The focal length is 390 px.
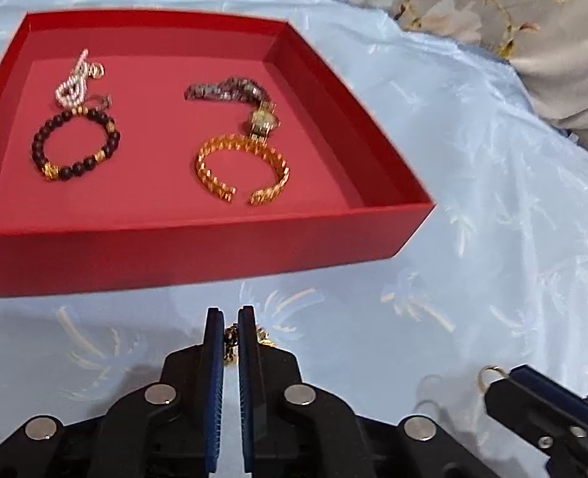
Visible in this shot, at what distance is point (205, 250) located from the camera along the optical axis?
163 millimetres

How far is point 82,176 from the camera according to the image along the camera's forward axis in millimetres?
200

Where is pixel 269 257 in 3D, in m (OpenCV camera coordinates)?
(-0.012, 0.009, 0.188)

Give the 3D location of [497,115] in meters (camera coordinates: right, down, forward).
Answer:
(0.288, -0.163, 0.466)

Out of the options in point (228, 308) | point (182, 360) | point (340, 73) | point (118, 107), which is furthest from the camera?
point (340, 73)

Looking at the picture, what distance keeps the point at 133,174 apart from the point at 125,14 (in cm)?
16.3

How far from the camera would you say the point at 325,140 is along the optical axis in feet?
0.98

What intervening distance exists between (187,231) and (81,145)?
126 mm

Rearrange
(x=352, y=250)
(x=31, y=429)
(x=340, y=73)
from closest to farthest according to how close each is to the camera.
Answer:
1. (x=31, y=429)
2. (x=352, y=250)
3. (x=340, y=73)

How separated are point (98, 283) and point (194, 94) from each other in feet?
0.59

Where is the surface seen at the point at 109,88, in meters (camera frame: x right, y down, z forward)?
(-0.140, -0.117, 0.260)

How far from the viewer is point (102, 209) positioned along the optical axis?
0.19 m

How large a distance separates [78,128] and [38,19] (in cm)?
12.2

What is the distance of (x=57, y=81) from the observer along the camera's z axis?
245 millimetres

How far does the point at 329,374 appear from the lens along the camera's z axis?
7.06 inches

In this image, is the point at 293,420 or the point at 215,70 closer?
the point at 293,420

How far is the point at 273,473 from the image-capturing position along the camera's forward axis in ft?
0.23

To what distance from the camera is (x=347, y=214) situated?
0.18 meters

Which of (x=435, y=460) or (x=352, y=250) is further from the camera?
(x=352, y=250)

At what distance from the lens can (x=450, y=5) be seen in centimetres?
47.7

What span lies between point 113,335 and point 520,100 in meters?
0.68

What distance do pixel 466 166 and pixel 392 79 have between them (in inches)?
5.06

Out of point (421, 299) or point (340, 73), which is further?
point (340, 73)
